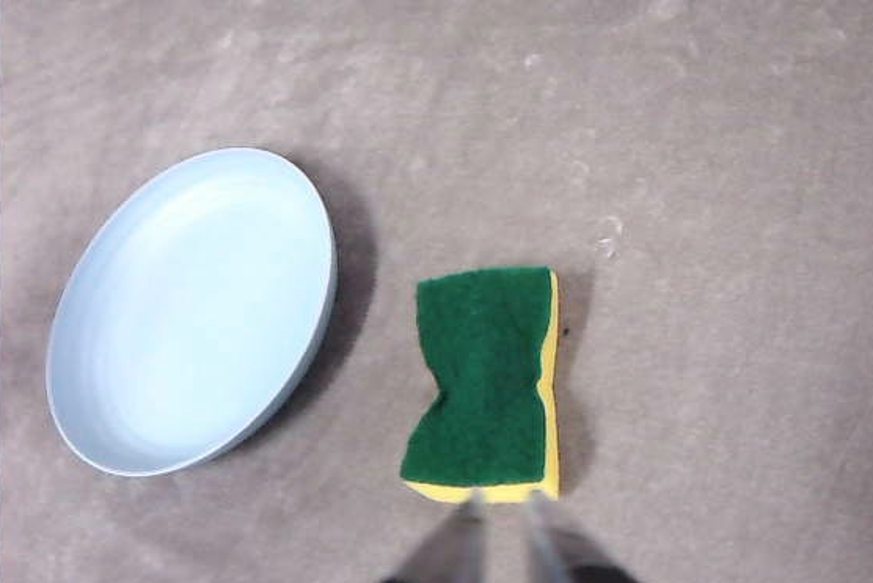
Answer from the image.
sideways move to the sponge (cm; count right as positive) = -0.8
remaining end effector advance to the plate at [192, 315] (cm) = 29.0
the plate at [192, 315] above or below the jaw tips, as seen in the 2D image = above
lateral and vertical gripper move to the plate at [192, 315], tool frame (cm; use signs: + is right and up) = [-18.5, -4.6]
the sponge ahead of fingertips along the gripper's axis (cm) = 15.1
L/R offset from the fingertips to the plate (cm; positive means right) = -18.5
